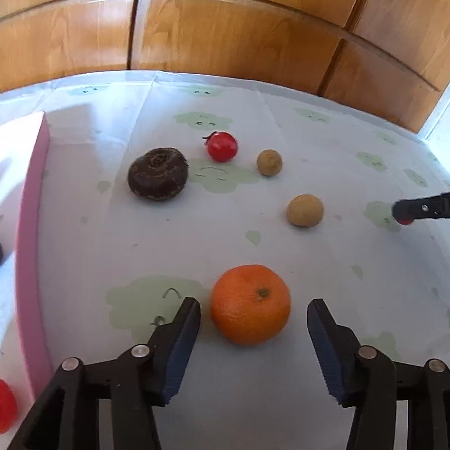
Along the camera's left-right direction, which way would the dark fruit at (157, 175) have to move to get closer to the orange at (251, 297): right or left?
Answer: Right.
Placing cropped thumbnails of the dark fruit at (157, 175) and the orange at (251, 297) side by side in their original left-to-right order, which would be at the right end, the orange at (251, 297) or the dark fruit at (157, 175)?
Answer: The orange.
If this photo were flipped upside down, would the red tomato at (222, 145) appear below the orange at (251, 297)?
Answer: Yes.
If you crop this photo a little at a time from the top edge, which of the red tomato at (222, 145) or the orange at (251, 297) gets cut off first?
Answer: The red tomato.
